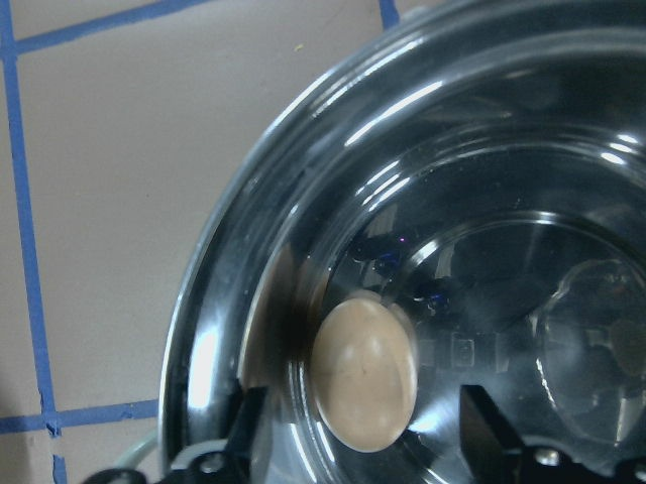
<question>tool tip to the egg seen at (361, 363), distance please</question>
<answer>Approximately 25 mm</answer>
